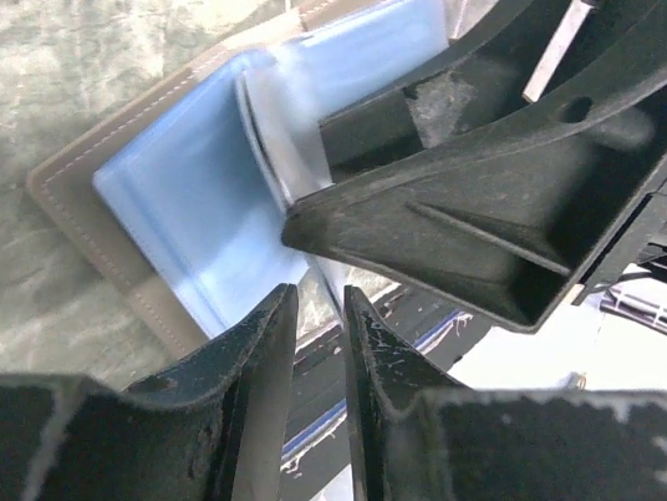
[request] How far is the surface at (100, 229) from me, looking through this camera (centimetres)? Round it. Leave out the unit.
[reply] 15
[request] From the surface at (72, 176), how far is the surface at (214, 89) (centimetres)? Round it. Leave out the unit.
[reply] 5
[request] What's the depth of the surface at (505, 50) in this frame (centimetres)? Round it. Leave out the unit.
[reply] 16
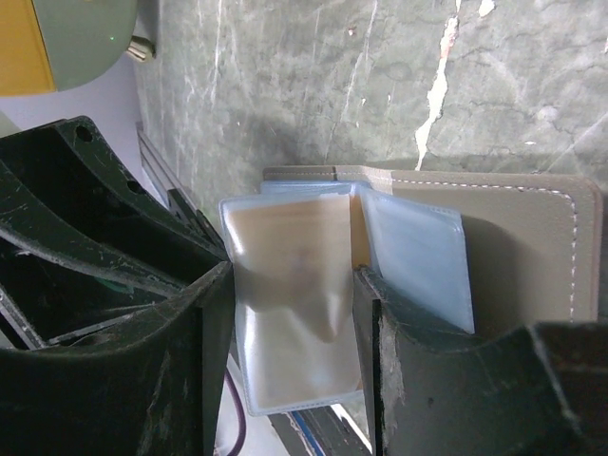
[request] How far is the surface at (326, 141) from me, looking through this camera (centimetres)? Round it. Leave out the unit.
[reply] 16
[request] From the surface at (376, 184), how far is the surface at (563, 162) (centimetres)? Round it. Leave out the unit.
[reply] 6
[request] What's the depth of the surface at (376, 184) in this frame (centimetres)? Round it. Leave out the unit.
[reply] 14
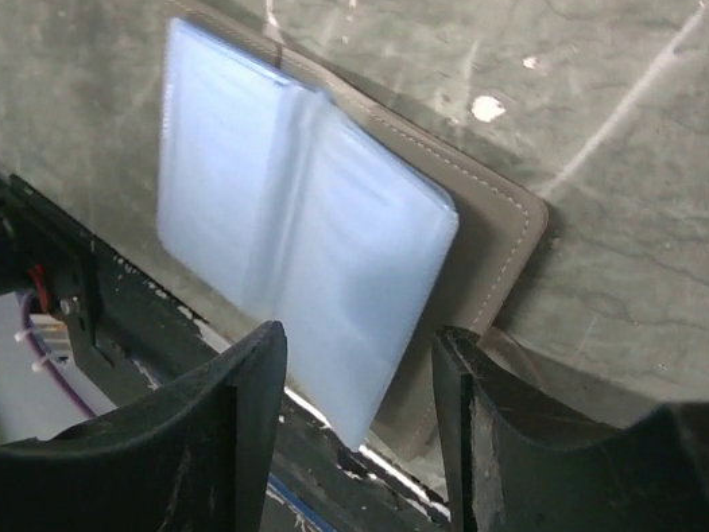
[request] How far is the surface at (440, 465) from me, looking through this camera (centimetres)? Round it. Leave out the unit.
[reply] 18
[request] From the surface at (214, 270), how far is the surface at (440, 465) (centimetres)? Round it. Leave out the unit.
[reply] 12
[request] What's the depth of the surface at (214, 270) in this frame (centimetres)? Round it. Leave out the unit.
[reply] 22
